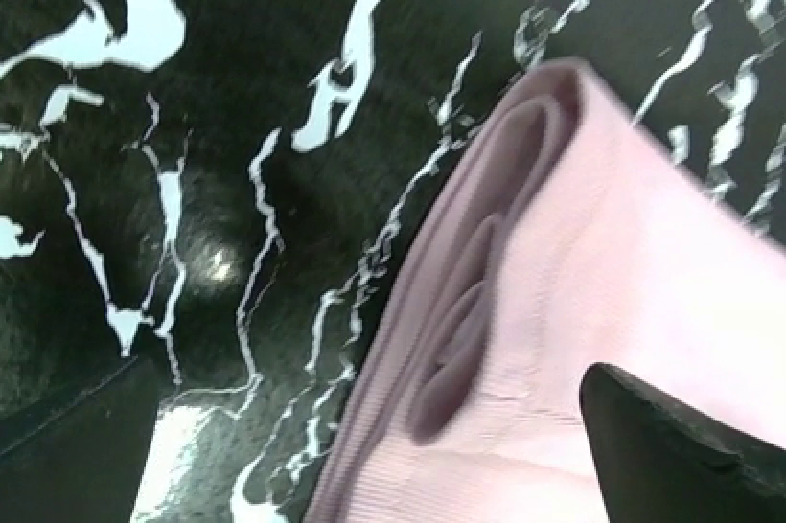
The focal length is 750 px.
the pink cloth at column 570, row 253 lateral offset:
Right: 0.050 m.
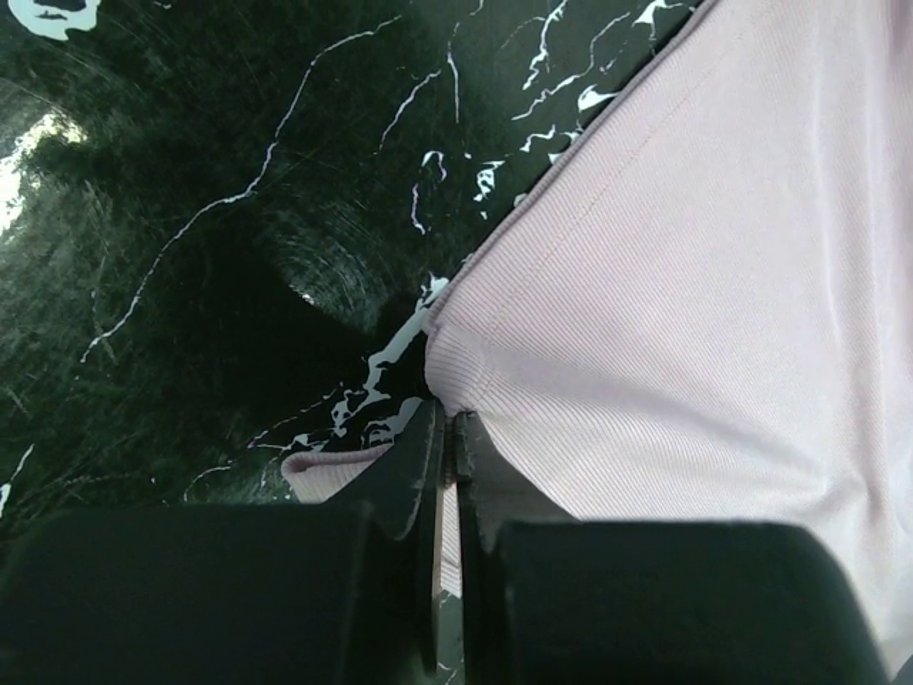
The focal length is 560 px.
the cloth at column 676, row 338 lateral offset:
Right: 0.085 m.
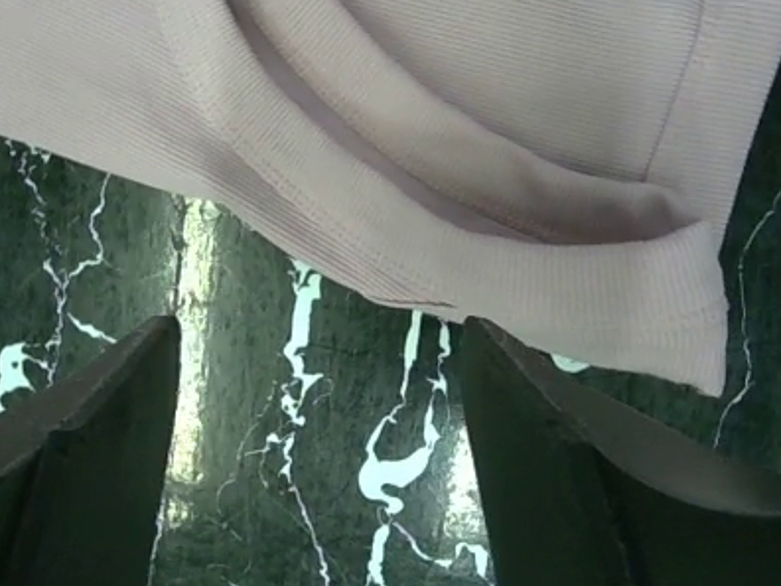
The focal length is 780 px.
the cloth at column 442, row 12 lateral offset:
Right: 0.036 m.
